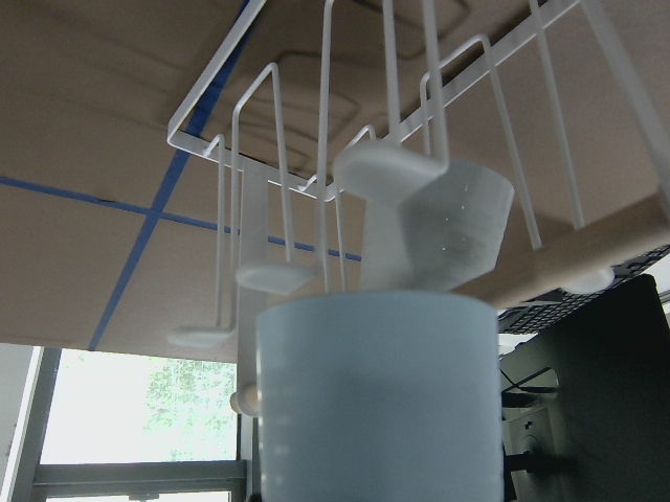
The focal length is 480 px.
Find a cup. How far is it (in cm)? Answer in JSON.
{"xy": [380, 381], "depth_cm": 10.9}
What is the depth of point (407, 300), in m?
0.11
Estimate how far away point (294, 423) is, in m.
0.12
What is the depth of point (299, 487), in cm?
11.2
